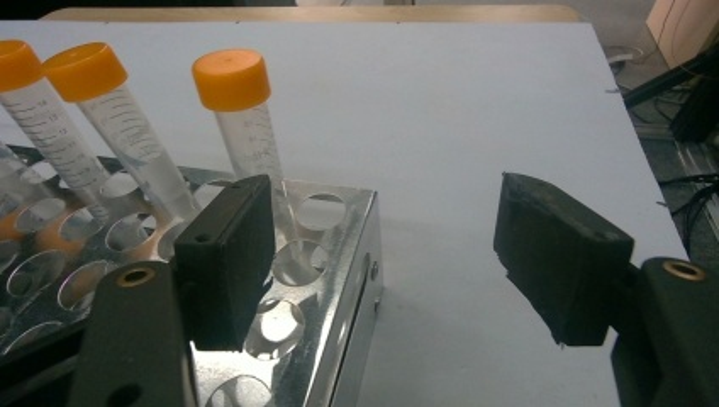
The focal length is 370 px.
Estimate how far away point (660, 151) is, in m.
1.256
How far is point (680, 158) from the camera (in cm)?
122.2
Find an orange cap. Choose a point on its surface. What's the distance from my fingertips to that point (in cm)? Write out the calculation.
Where the fingertips would meet: pixel (388, 224), depth ≈ 11.2 cm
Orange cap: pixel (228, 72), depth ≈ 10.5 cm
Forward = object depth - fingertip depth = 10.5 - 11.2 = -0.7 cm
Right of the fingertips ≈ -4.6 cm
Down from the fingertips ≈ -4.4 cm
Distance = sqrt(forward^2 + right^2 + down^2) = sqrt((-0.7)^2 + (-4.6)^2 + (-4.4)^2) = 6.4 cm
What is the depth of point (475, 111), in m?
0.293
